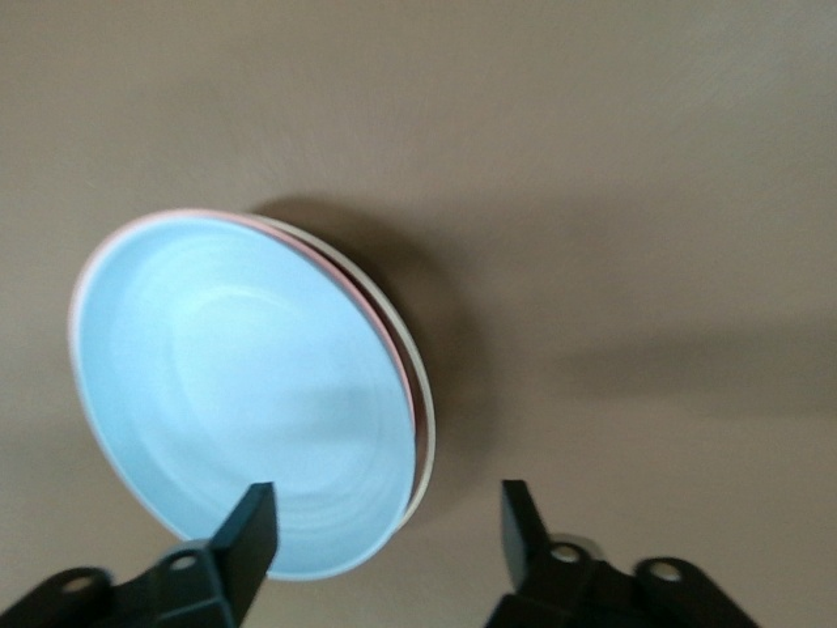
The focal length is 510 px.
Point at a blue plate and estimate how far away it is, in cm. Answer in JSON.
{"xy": [236, 393], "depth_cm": 26.9}
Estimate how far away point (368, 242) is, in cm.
24.0
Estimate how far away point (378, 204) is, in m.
0.23
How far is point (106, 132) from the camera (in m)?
0.27
